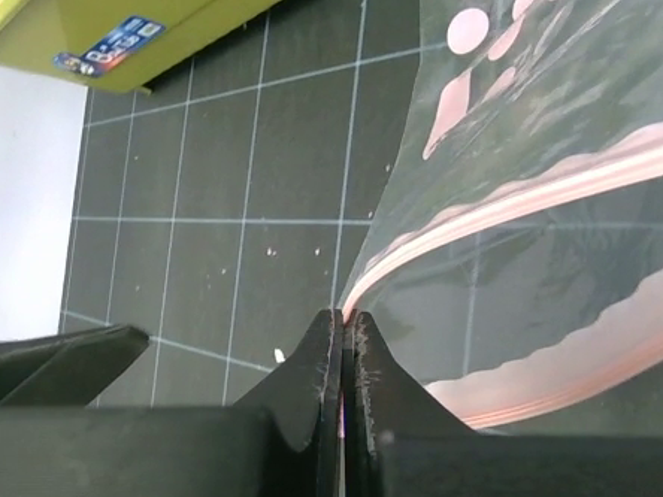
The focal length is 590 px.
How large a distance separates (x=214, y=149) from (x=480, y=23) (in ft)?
0.844

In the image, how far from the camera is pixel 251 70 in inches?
18.67

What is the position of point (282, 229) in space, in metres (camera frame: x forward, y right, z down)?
(0.427, -0.035, -0.014)

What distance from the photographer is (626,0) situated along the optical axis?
259 millimetres

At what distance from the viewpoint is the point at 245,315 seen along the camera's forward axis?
1.461ft

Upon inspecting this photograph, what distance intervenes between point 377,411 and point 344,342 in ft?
0.118

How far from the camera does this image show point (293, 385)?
9.3 centimetres

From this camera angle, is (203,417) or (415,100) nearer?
(203,417)

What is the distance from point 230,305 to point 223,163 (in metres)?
0.118

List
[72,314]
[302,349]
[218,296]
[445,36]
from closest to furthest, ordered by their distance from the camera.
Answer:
[302,349] → [445,36] → [218,296] → [72,314]

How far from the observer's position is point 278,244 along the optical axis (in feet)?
1.404

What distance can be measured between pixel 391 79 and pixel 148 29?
20.3cm

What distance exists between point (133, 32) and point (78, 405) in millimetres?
319

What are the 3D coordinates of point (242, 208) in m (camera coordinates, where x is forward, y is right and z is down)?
(0.463, -0.069, -0.031)

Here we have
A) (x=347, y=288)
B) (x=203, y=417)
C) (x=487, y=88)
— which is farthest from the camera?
(x=347, y=288)

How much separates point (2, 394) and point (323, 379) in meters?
0.171

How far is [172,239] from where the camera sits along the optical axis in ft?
1.738

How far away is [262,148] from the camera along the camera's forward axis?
0.454 meters

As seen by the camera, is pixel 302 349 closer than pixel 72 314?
Yes

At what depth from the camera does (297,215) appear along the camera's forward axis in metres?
0.417

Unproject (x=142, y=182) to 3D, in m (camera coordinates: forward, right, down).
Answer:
(0.578, -0.184, -0.064)

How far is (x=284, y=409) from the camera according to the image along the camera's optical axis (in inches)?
3.26

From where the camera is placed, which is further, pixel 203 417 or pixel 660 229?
pixel 660 229
